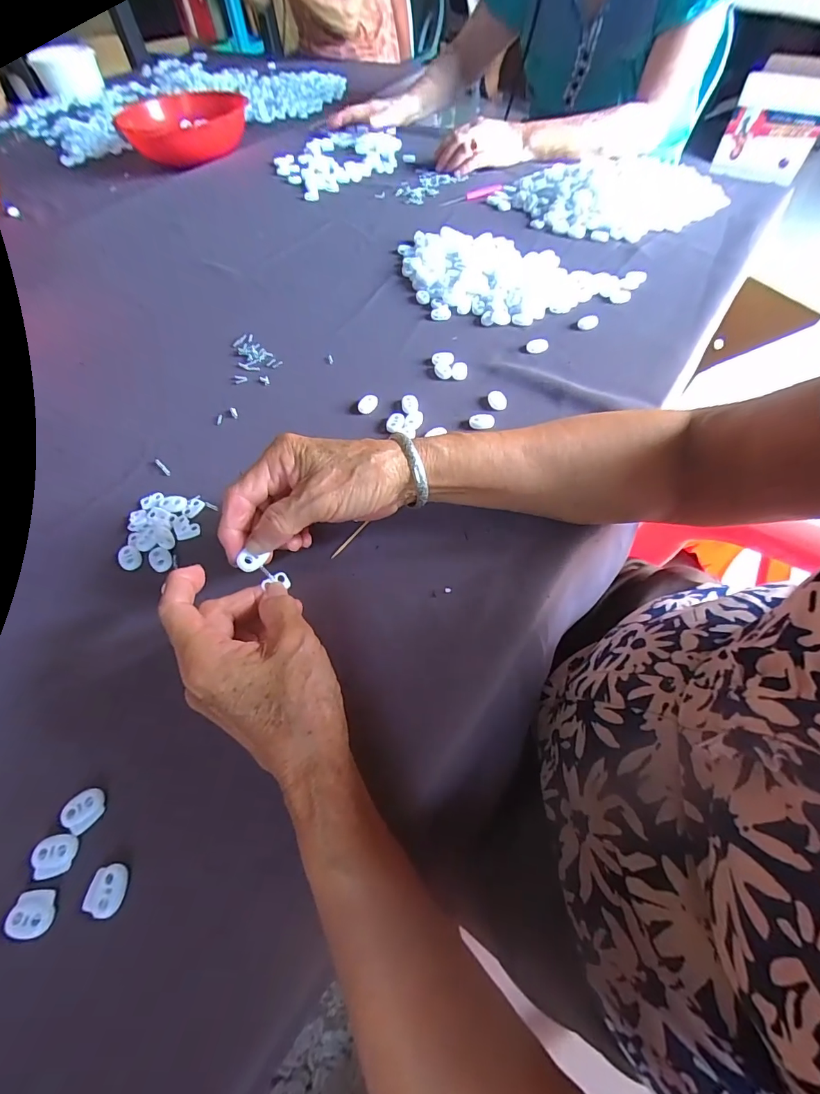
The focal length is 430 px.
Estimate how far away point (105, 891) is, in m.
0.225
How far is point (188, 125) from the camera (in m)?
0.760
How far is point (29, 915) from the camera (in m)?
0.220
